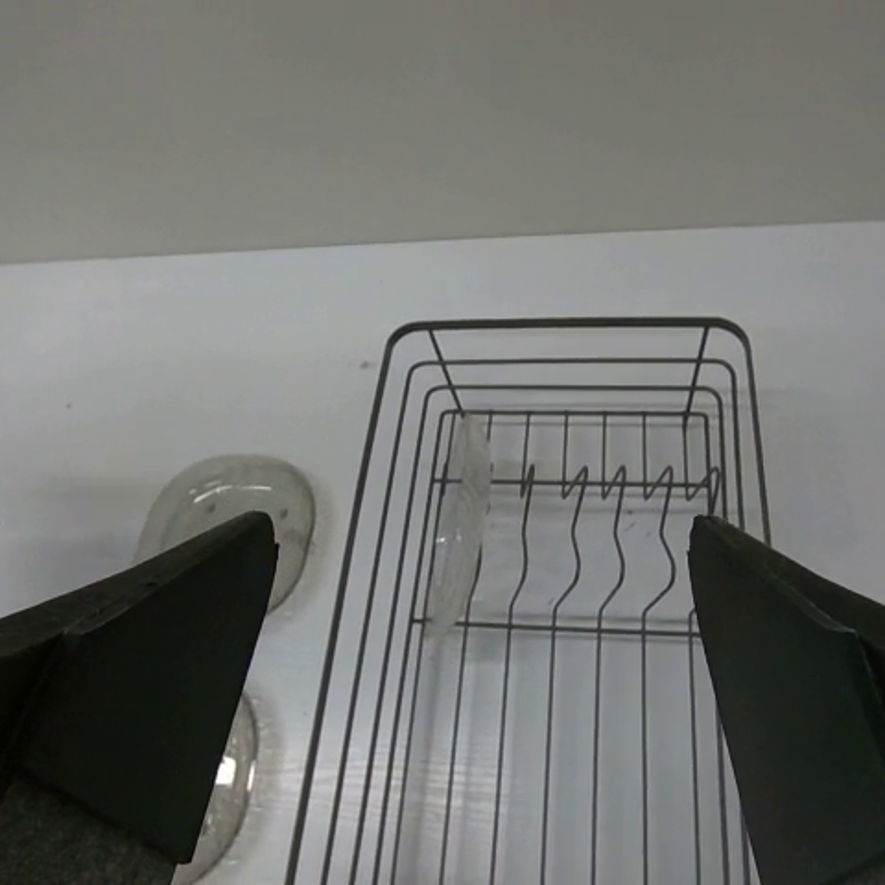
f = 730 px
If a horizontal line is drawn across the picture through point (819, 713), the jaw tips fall above it.
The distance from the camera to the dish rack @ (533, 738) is 18.8 inches.
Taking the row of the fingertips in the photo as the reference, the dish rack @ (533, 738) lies below it.
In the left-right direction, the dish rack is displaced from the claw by 0.9 inches to the right.
